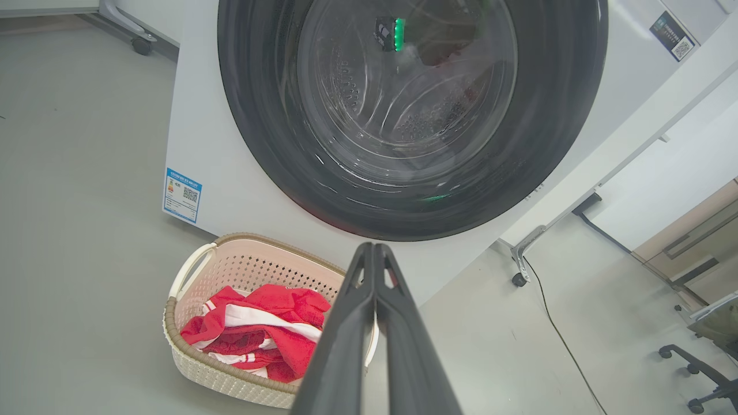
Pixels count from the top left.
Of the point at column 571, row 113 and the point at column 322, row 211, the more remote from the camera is the point at column 322, row 211.
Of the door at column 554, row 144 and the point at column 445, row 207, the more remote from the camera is the point at column 445, row 207.
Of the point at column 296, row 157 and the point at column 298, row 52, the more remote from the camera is the point at column 296, row 157.
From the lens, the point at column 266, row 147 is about 0.399 metres away.
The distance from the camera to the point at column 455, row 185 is 0.388 metres.
